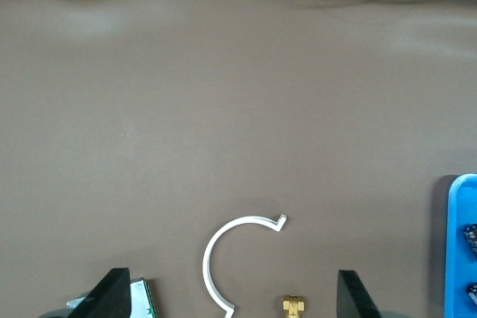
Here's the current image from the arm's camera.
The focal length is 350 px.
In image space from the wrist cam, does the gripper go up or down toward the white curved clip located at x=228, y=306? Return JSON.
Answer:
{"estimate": "down"}
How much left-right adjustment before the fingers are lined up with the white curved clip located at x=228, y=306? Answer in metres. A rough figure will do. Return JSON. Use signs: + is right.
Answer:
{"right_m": -0.04}
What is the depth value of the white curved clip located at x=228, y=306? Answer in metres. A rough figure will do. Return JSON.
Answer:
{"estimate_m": 0.57}
